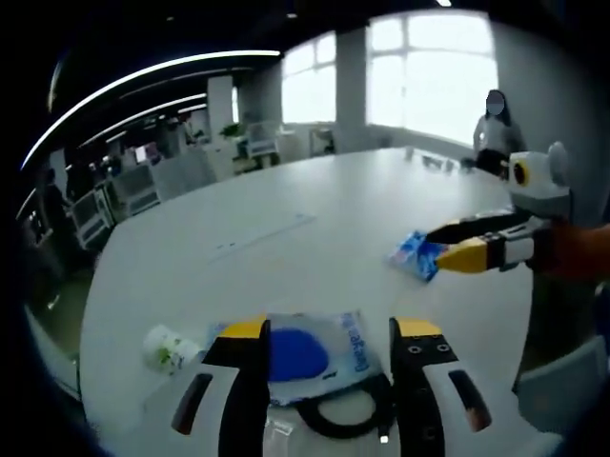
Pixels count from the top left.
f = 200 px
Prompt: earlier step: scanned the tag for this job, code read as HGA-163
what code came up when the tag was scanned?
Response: the tag's code was HGA-163.

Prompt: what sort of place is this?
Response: an open office-like room

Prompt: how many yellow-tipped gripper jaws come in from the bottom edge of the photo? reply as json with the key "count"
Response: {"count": 2}

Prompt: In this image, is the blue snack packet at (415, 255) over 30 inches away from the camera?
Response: no

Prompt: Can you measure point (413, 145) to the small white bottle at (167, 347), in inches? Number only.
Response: 104

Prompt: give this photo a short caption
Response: robot grippers working at a table

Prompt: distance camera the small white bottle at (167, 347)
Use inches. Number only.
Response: 6

